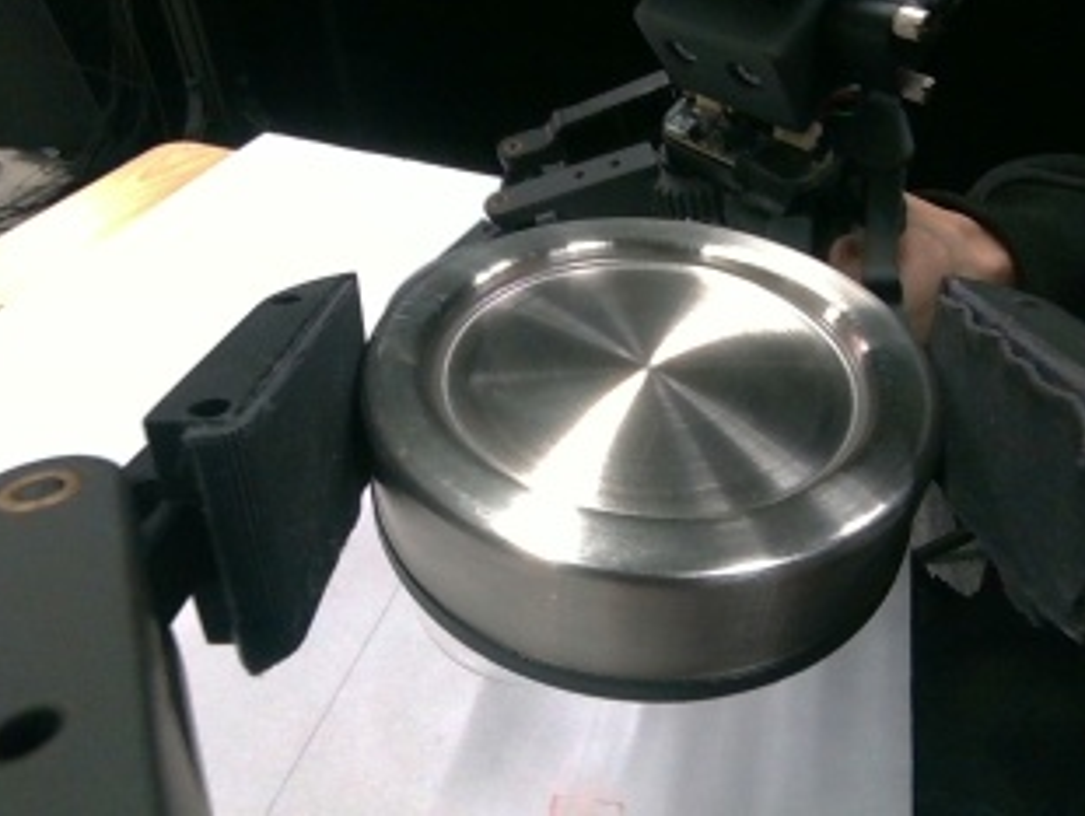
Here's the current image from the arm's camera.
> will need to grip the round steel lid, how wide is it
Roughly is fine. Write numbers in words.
seven centimetres
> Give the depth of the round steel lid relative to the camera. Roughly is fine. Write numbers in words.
ten centimetres
